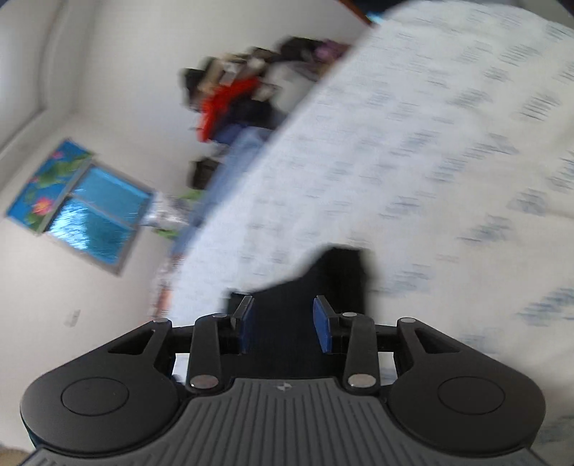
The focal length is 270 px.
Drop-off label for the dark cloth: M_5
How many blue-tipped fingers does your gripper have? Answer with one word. Two
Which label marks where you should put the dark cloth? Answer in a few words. M_5
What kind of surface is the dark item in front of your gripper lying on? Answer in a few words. A white patterned bed sheet
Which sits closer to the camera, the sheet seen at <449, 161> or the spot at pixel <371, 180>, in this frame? The sheet seen at <449, 161>
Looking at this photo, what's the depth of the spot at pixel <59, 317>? 1.69 m
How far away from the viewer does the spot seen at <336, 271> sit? 0.22 m
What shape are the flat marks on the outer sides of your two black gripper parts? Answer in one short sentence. They are oval.
